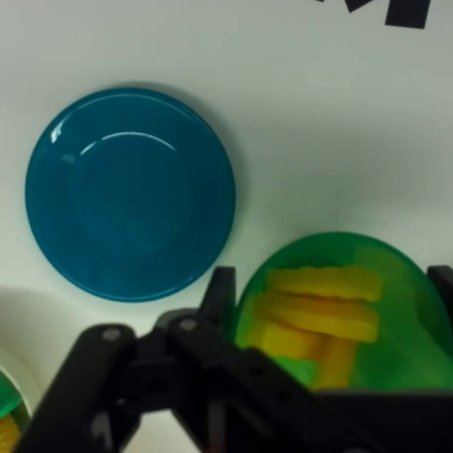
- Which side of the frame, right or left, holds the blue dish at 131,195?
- left
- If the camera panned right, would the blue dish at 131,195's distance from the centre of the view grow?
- yes
